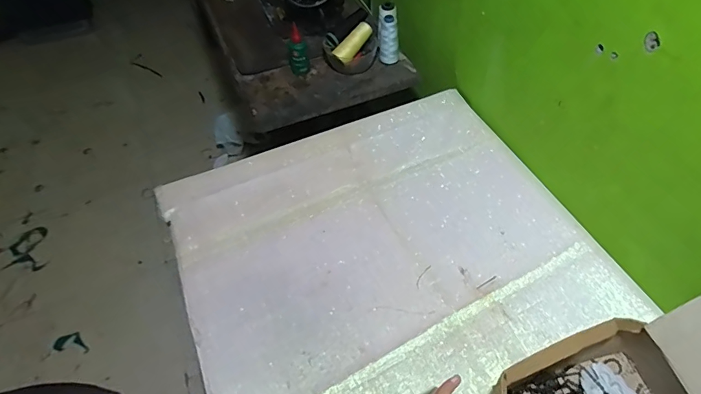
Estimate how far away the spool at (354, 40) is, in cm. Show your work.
Edges: (371, 26), (338, 59)
Actual span ≈ 10.6 cm
Span in pixels = √((371 − 338)² + (59 − 26)²) = 47 px
Focal length ≈ 440 px
Depth = focal length × actual span ÷ span in pixels = 440 × 10.6 ÷ 47 = 99.2 cm
